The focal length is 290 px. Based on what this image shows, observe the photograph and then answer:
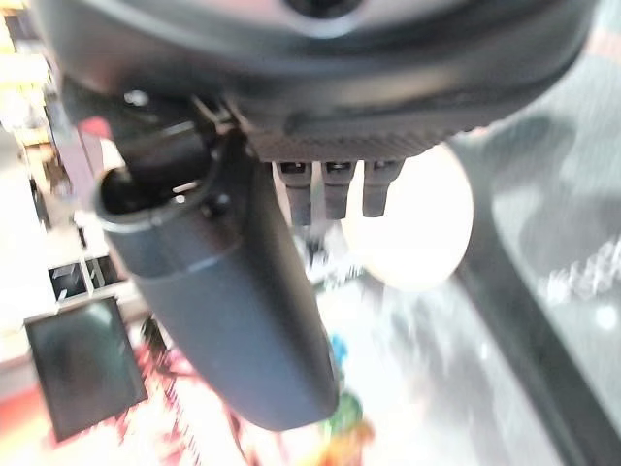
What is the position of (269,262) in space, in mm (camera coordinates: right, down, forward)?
(-9, 5, 67)

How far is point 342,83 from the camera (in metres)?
0.052

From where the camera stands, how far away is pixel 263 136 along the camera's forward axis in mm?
64

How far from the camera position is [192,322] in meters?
0.064

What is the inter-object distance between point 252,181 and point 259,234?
0.012m

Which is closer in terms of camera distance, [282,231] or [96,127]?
[96,127]

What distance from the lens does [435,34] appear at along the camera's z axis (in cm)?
4.6

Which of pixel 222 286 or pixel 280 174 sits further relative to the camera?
pixel 280 174

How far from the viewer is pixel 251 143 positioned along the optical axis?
6.7cm

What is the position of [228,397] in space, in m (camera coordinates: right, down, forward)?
(-0.021, 0.043, 0.081)

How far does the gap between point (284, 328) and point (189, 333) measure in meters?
0.022

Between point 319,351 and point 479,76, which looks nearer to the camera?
point 479,76

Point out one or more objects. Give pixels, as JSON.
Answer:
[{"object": "plate", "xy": [428, 234]}]

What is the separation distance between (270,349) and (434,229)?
309 mm

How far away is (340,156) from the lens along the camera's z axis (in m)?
0.078

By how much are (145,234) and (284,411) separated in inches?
2.54

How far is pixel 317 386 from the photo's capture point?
86mm

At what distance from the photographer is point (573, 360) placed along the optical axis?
0.282 meters
